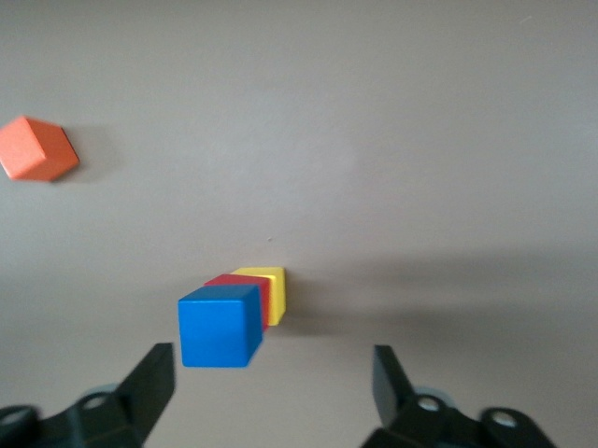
Input: distance camera the spot at pixel column 523, row 375
Give it in cm. No need to be exact. Answer in JSON.
Output: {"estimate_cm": 36}
Input: What is the true 3D distance from the spot at pixel column 348, row 330 to the spot at pixel column 407, row 21, in cm? No need to be exact. Answer in JSON.
Output: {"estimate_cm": 32}
Input: How far into the scene is the spot at pixel column 344, row 257, counting from the camera, in cm? No need to be exact. Answer in JSON.
Output: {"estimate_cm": 38}
